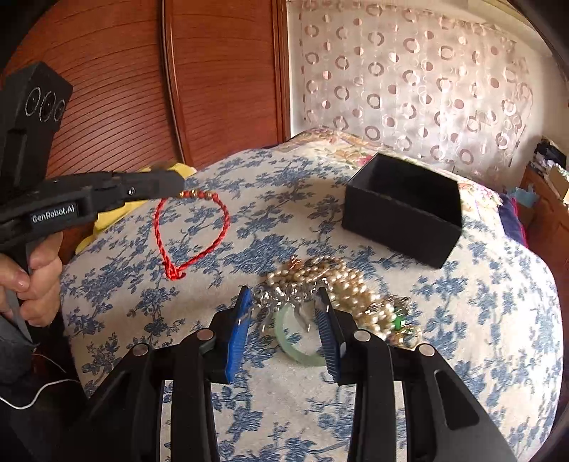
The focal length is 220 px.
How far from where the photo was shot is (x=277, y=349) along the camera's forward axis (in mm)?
149

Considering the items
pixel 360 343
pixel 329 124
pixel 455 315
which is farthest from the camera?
pixel 329 124

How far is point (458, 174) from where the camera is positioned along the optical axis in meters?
1.47

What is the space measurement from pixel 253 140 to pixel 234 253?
1087 mm

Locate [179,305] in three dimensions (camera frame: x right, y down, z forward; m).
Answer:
(-0.095, 0.060, 0.178)

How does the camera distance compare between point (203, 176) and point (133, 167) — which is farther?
point (133, 167)

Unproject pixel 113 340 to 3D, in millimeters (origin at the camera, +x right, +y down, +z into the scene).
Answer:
(-161, 95, 144)

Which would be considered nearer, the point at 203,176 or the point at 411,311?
the point at 411,311

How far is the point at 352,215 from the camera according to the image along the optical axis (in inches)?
8.84

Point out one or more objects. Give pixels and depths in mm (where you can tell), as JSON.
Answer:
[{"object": "red string bracelet", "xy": [192, 236]}, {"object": "pearls", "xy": [341, 281], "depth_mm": 172}, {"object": "black box", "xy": [402, 210], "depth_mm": 182}]

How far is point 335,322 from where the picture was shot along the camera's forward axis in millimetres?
81

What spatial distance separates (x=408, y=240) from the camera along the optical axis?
0.20 meters

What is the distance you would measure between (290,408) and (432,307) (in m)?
0.15

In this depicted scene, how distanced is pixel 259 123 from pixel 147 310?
1.20m

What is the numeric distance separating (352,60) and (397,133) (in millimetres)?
800

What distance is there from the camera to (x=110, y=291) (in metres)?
0.18

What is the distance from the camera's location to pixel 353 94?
163.6 cm

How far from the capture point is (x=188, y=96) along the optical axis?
2.280 feet
